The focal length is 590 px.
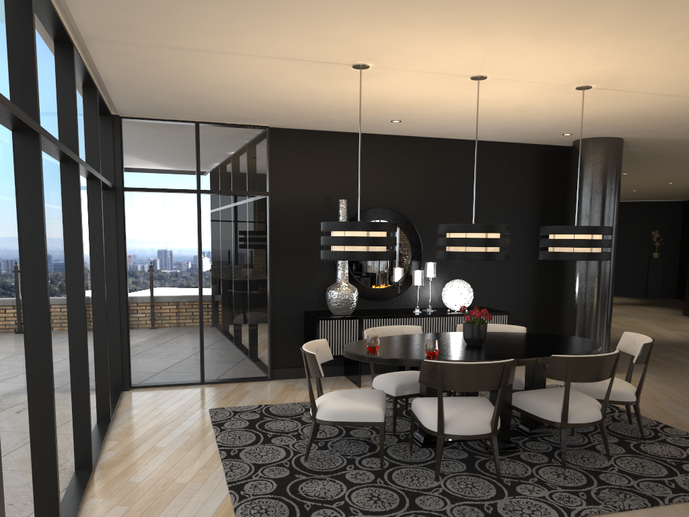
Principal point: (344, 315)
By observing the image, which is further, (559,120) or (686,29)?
(559,120)

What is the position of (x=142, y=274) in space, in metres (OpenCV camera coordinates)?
(-2.07, -0.42, 6.10)

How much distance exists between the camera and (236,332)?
254 inches

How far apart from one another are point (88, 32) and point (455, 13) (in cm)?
210

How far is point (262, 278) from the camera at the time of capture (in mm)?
6457

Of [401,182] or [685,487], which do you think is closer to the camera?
[685,487]

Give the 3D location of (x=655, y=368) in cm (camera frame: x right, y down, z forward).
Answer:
(388, 66, 743)

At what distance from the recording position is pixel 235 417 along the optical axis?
5.16 m

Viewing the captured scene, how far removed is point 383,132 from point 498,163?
1512 millimetres

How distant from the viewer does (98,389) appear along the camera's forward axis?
4715mm

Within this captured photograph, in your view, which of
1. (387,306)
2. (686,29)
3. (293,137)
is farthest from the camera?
(387,306)

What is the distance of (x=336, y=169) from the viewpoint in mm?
6544

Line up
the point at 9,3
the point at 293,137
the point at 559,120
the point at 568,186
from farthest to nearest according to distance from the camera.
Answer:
the point at 568,186 → the point at 293,137 → the point at 559,120 → the point at 9,3

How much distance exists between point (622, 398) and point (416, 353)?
5.77 ft

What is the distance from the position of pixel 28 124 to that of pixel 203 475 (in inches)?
94.2

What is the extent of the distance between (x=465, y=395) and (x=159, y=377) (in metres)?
3.27

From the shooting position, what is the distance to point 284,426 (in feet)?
16.2

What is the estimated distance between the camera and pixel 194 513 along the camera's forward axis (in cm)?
338

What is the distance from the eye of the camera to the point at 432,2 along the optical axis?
2.97m

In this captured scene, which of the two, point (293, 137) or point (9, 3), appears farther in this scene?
point (293, 137)

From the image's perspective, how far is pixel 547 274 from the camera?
24.5 ft

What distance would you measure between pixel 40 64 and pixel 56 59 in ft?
1.55

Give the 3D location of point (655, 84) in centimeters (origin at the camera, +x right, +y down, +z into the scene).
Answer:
(234, -173, 446)
